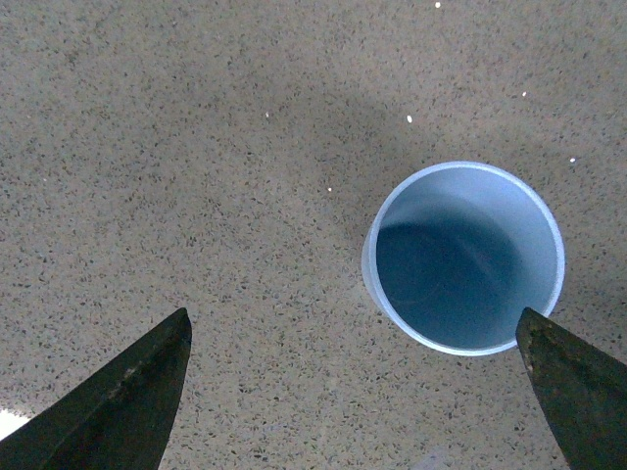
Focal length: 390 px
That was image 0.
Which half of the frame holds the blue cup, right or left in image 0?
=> right
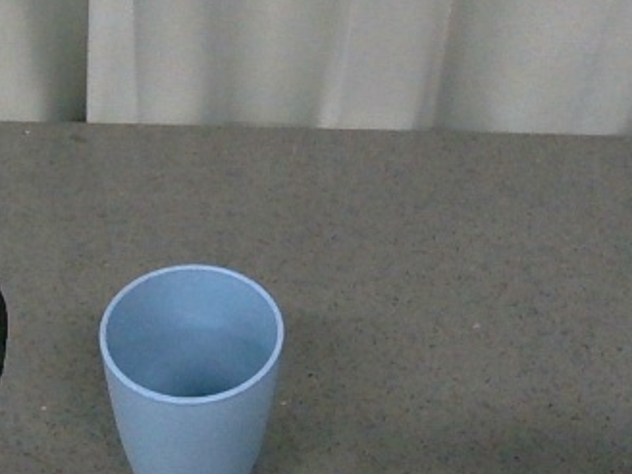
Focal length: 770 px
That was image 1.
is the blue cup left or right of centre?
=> left
